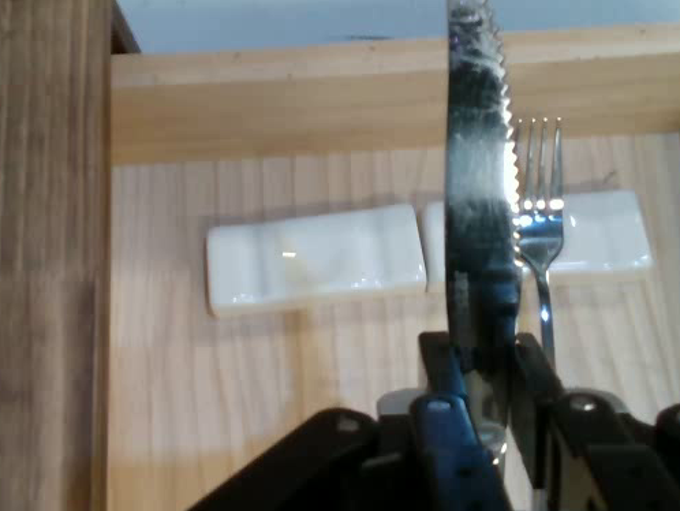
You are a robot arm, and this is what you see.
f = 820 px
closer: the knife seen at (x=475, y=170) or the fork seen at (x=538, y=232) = knife
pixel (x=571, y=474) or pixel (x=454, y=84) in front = pixel (x=571, y=474)
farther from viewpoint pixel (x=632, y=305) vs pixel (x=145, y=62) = pixel (x=632, y=305)
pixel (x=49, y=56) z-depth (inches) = 12.9
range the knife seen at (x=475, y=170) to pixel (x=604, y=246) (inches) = 10.1
